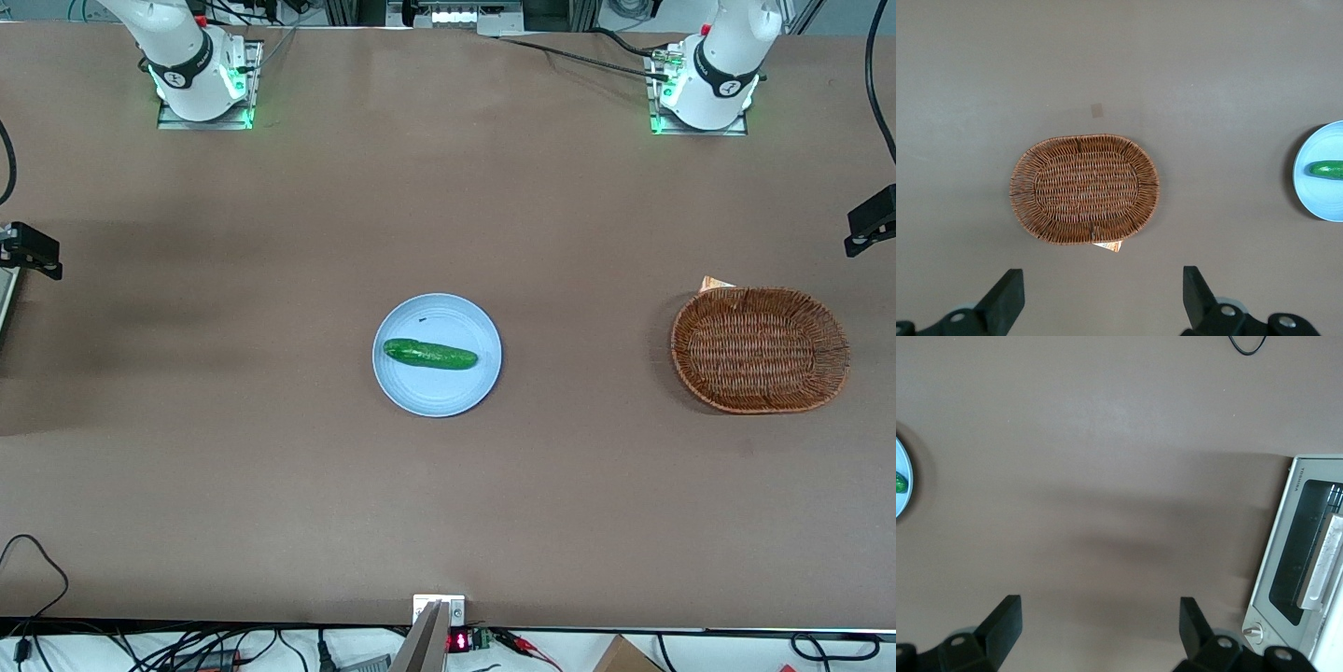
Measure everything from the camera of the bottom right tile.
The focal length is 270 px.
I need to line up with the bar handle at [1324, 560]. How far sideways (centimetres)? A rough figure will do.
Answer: 27cm right
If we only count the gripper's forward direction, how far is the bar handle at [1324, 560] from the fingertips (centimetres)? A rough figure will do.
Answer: 19cm
